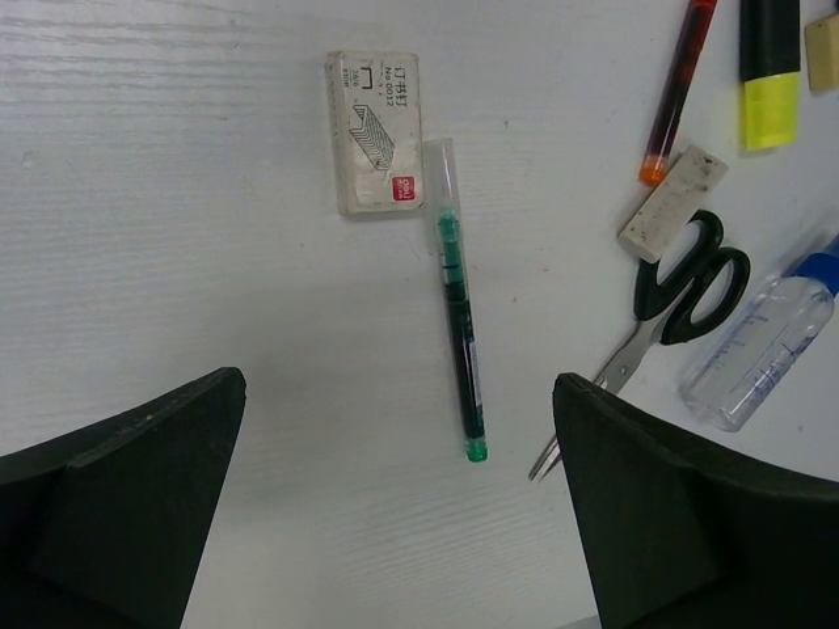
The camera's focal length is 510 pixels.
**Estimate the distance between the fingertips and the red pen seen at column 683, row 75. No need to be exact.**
about 192 mm

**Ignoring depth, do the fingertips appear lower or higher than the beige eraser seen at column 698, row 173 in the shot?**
lower

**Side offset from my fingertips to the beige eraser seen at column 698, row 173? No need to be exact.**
right by 133 mm

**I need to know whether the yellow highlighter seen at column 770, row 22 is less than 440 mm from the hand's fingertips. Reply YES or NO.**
YES

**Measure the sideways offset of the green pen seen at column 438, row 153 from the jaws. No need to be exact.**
right by 14 mm

